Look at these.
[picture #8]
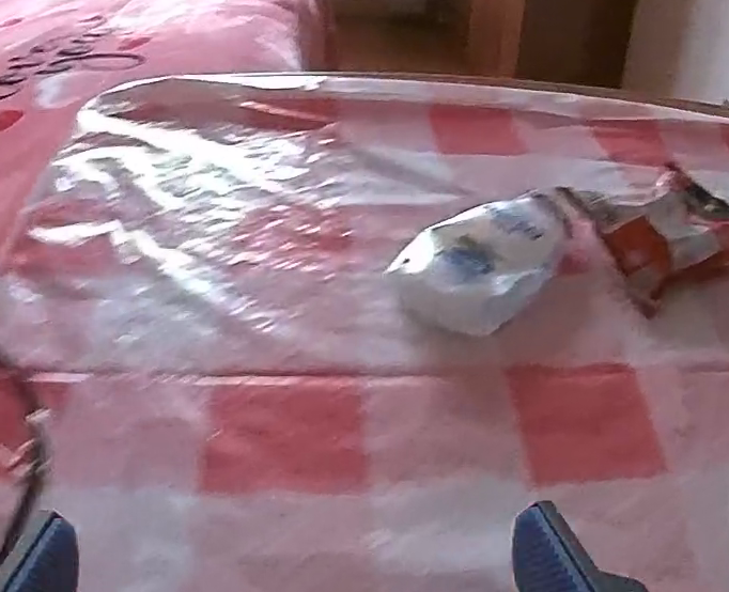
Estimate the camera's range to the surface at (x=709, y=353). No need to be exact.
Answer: Approximately 0.27 metres.
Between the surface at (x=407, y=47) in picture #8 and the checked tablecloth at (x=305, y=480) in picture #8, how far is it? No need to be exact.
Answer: About 2.21 metres.
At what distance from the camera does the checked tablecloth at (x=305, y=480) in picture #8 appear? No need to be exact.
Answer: Around 0.21 metres.
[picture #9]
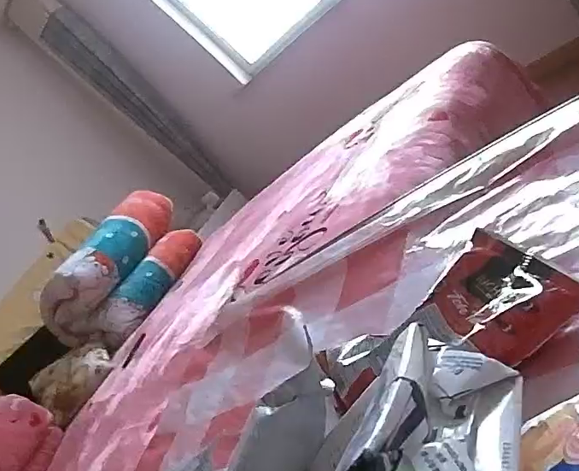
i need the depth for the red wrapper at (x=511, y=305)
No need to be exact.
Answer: About 0.19 metres.
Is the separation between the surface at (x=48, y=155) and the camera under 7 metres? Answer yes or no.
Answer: Yes.
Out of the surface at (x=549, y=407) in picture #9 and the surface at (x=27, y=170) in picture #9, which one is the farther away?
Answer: The surface at (x=27, y=170) in picture #9 is farther.
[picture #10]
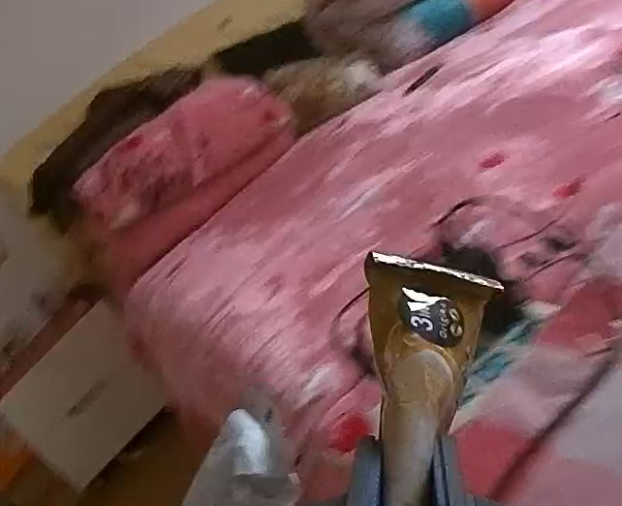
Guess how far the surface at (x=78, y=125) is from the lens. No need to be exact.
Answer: The surface at (x=78, y=125) sits about 1.94 metres away.
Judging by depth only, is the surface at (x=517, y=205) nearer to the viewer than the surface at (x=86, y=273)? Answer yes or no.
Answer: Yes.
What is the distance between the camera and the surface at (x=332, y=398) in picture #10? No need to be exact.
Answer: The camera is 0.57 metres from the surface at (x=332, y=398) in picture #10.
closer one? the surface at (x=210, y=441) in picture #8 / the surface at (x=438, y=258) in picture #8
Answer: The surface at (x=210, y=441) in picture #8 is the nearer one.
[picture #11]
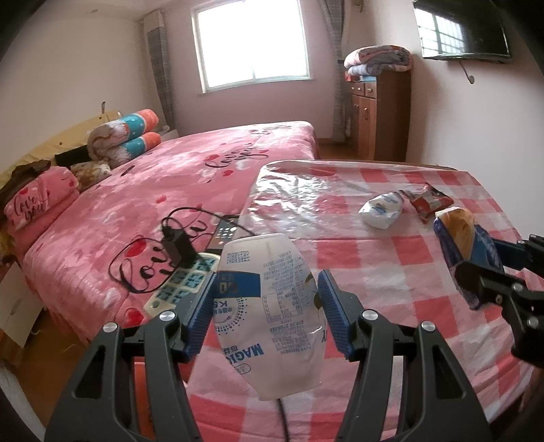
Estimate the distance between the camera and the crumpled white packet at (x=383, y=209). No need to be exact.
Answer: The depth is 0.29 metres.
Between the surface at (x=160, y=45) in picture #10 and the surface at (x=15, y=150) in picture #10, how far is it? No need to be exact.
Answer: My estimate is 0.66 metres.
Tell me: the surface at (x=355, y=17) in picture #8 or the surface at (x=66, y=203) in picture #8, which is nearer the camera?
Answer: The surface at (x=66, y=203) in picture #8 is closer to the camera.
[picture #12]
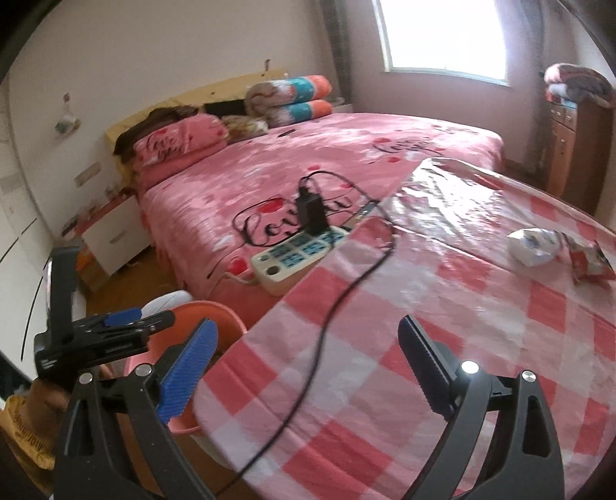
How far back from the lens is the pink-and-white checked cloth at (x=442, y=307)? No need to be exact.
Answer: 0.19 metres or so.
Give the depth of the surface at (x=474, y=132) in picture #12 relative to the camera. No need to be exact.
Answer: That's 0.99 metres.
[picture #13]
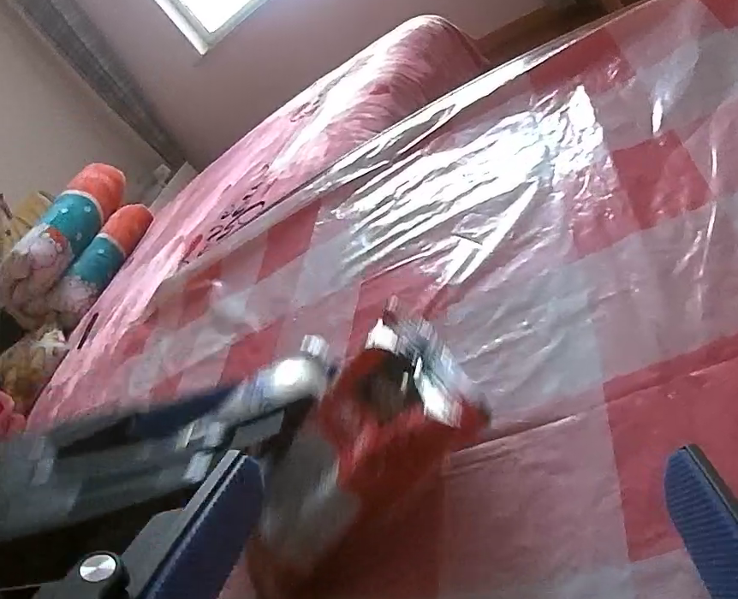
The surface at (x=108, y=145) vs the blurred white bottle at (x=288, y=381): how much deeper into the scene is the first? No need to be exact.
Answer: The surface at (x=108, y=145) is 2.62 metres farther back.
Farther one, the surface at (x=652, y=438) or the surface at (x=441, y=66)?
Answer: The farther one is the surface at (x=441, y=66).
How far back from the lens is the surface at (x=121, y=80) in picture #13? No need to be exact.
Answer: The surface at (x=121, y=80) in picture #13 sits about 2.67 metres away.
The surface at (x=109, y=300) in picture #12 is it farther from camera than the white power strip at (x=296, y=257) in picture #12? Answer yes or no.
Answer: Yes.
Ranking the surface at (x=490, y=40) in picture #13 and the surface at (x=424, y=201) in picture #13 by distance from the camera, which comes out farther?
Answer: It's the surface at (x=490, y=40) in picture #13.
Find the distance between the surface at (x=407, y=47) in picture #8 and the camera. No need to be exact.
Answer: The depth is 2.21 metres.
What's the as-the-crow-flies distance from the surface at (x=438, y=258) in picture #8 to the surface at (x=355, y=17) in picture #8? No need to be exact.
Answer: Looks like 2.44 metres.
